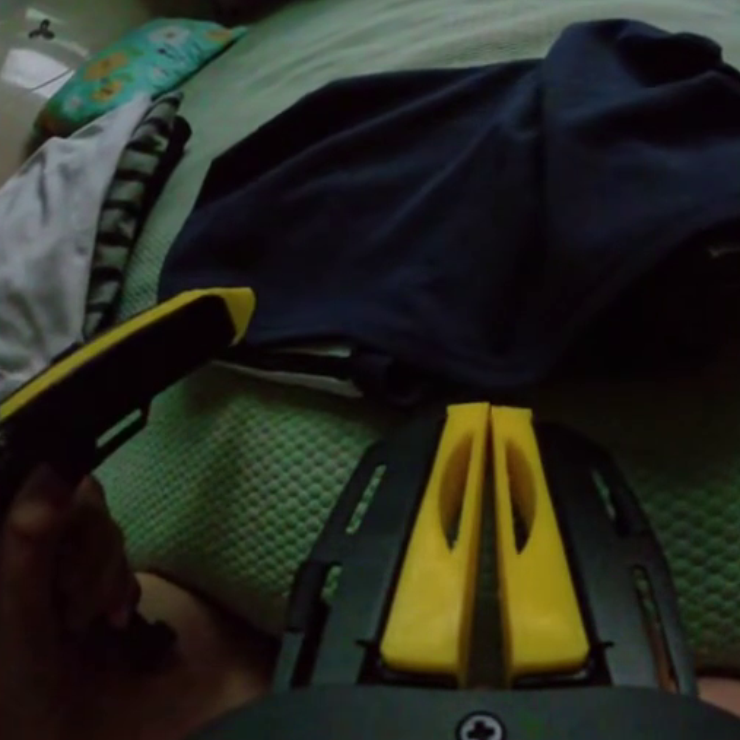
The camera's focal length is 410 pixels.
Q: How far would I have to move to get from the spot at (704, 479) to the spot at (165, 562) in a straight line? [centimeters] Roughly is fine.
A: 30
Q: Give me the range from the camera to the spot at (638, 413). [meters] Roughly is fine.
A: 0.14
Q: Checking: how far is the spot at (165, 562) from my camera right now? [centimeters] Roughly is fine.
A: 24
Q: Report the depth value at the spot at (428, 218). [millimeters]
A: 243
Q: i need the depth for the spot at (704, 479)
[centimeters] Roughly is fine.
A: 12
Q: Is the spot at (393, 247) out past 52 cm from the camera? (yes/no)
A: No.
